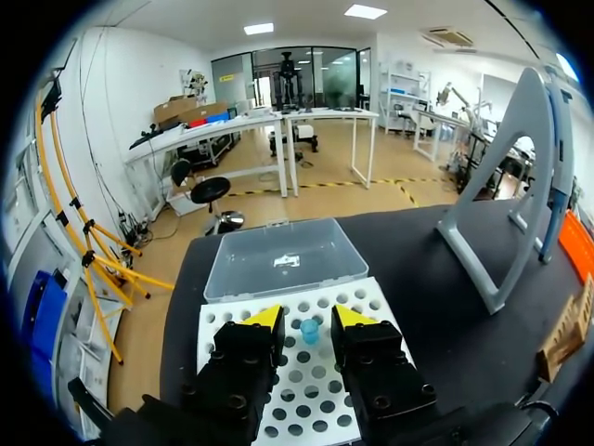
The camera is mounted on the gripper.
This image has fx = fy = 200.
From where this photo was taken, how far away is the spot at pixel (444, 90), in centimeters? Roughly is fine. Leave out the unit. 161
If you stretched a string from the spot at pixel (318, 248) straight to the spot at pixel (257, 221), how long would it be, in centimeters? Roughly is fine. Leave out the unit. 138
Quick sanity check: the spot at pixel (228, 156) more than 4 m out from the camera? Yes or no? no
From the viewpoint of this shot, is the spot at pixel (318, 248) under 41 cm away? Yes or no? yes
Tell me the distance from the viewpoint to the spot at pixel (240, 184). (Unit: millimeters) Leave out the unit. 2063
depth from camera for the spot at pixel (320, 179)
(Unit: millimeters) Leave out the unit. 2019
